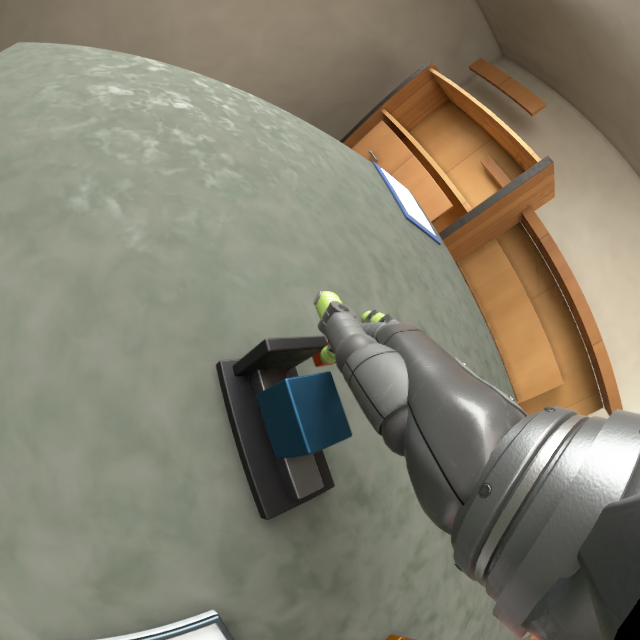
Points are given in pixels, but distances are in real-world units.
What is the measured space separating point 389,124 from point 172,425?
96.39 inches

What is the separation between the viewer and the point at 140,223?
0.235 m

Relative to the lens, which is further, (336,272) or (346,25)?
(346,25)

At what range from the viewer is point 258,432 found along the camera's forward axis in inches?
8.41

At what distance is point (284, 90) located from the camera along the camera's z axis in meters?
1.861

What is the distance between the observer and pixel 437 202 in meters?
1.441

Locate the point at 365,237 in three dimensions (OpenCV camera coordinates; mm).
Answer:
(97, -176, 568)

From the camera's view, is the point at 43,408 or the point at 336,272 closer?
the point at 43,408

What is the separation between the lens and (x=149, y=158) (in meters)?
0.276

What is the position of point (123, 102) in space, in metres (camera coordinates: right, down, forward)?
(-0.330, -0.365, 0.279)

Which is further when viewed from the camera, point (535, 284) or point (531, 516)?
point (535, 284)

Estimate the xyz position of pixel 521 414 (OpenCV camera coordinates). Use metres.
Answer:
(0.064, 0.030, 0.069)

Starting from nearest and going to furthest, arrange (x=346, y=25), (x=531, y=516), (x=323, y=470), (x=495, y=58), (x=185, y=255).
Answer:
1. (x=531, y=516)
2. (x=323, y=470)
3. (x=185, y=255)
4. (x=346, y=25)
5. (x=495, y=58)

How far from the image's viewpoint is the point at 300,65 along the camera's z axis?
65.15 inches

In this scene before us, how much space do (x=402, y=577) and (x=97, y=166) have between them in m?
0.615

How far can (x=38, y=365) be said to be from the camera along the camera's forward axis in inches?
4.90

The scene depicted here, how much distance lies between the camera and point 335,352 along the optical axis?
137mm

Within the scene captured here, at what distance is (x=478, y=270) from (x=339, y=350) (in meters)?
1.932

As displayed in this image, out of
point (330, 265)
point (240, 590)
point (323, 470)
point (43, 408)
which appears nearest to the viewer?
point (43, 408)

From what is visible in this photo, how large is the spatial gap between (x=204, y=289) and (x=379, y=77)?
290.7 centimetres

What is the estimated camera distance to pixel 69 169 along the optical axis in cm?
18.8

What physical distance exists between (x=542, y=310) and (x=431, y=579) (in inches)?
73.94

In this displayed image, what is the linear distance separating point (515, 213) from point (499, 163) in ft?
1.513
